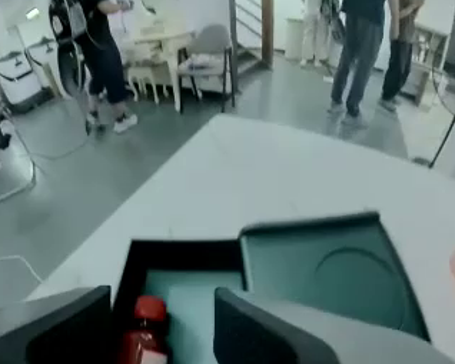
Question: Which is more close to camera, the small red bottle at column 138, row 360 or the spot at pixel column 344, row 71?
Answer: small red bottle at column 138, row 360

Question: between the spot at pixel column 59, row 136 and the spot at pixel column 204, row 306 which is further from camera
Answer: spot at pixel column 59, row 136

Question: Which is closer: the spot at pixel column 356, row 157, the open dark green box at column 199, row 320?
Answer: open dark green box at column 199, row 320

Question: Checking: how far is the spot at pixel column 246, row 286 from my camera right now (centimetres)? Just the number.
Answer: 18.6

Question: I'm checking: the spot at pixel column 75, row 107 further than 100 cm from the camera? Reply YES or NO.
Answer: YES

